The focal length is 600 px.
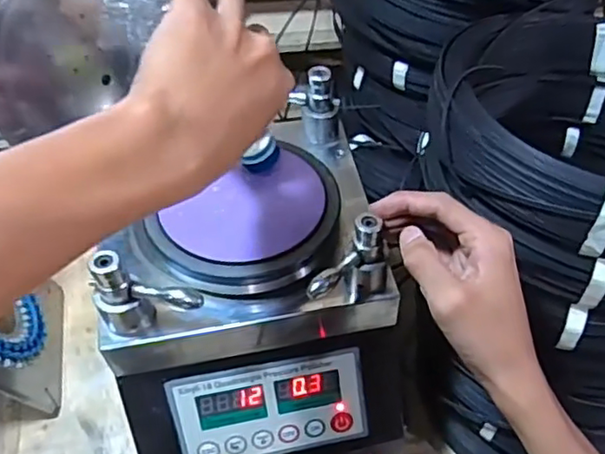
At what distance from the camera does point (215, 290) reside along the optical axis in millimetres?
457

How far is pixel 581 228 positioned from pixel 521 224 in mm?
46

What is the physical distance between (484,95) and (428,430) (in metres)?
0.351

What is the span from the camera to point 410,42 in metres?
0.646

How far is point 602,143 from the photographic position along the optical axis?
62.0 cm

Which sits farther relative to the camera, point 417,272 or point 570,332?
point 570,332

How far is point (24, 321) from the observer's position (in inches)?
26.49

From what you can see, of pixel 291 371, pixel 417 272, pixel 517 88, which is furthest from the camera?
pixel 517 88

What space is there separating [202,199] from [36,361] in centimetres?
30.8

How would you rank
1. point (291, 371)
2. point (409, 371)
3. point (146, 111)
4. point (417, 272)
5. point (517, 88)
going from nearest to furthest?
point (146, 111)
point (417, 272)
point (291, 371)
point (517, 88)
point (409, 371)

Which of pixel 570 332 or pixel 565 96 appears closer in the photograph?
pixel 570 332

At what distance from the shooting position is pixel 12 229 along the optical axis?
24.8cm

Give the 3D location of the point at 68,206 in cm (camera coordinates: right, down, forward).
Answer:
(-9.4, -0.6, 26.6)

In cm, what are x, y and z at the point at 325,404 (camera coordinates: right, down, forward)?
(2.2, 15.0, 49.2)

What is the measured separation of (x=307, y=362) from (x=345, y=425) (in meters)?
0.069

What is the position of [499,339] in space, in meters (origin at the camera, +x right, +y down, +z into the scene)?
(0.121, 0.069, 0.349)

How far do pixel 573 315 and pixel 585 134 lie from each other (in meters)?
0.277

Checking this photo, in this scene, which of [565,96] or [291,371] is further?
[565,96]

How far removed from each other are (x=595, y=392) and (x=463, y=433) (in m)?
0.173

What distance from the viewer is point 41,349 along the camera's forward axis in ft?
2.199

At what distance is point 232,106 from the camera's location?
0.346 m

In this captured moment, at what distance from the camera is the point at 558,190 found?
0.388 m

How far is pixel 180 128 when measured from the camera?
1.036 ft
